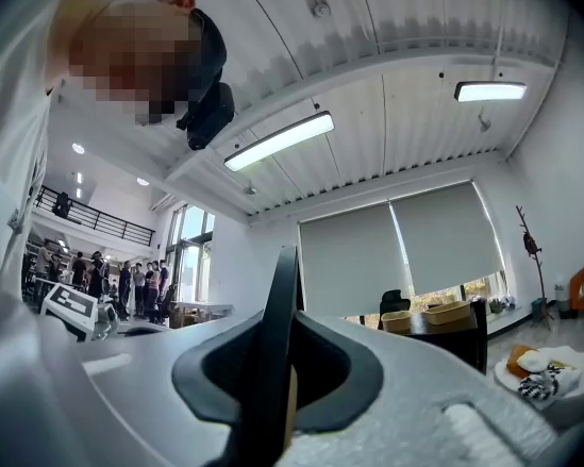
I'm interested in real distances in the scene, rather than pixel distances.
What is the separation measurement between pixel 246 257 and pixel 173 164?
2.174 meters

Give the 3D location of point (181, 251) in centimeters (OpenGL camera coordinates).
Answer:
(-328.9, -54.3, -416.9)

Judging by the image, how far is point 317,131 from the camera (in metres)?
1.253

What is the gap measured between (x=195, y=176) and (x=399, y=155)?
2.986 metres

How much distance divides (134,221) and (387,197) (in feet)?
29.273

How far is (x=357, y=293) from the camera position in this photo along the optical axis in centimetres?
236.3

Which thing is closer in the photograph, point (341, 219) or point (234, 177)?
point (234, 177)

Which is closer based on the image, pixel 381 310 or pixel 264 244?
pixel 381 310

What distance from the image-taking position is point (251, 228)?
11.213 feet

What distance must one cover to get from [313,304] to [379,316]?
105.7 cm

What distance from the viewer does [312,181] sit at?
2470 mm

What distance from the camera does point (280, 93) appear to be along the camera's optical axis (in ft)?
3.661

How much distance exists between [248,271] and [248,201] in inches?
54.86

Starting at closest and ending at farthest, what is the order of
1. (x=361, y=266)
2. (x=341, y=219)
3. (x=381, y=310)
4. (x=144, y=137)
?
(x=144, y=137), (x=381, y=310), (x=361, y=266), (x=341, y=219)

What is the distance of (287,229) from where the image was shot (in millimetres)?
3087

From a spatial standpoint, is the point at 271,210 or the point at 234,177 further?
the point at 271,210

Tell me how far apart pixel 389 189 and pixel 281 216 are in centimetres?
200.5

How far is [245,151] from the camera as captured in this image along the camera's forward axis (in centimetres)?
138.5

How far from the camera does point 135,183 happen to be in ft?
15.709

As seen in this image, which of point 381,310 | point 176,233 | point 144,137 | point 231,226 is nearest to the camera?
point 144,137

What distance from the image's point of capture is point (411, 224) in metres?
2.297

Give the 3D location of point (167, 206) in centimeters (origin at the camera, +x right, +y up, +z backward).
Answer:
(-550.8, 119.7, -595.7)

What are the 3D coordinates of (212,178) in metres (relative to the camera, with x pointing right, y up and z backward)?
(-1.179, 0.829, -2.160)
